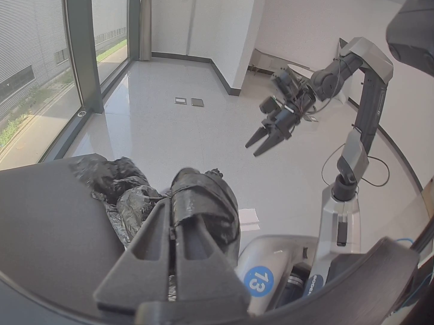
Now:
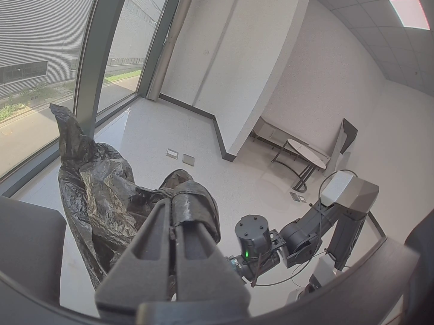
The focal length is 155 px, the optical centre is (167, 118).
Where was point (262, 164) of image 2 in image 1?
[268, 94]
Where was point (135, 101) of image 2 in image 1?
[131, 66]
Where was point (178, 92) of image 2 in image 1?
[168, 45]
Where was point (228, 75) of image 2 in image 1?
[213, 16]
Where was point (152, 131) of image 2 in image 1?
[155, 87]
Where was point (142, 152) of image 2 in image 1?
[152, 107]
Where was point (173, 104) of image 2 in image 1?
[167, 59]
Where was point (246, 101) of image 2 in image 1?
[237, 35]
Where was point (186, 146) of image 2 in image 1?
[191, 91]
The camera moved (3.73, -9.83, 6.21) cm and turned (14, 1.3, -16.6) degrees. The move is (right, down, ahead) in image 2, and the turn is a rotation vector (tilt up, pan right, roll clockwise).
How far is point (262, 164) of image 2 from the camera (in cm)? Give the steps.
Match in image 1: (268, 94)
Lens distortion: too large to triangulate
Depth by eye ≈ 188.5 cm
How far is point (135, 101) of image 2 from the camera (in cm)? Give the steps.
Match in image 1: (131, 66)
Lens distortion: small
With the camera's turn undone = (131, 66) rotated by (-14, -1.3, 16.6) degrees = (140, 97)
Disparity in x = 140 - 135 = 5 px, too small to triangulate
Depth by eye ≈ 224.9 cm
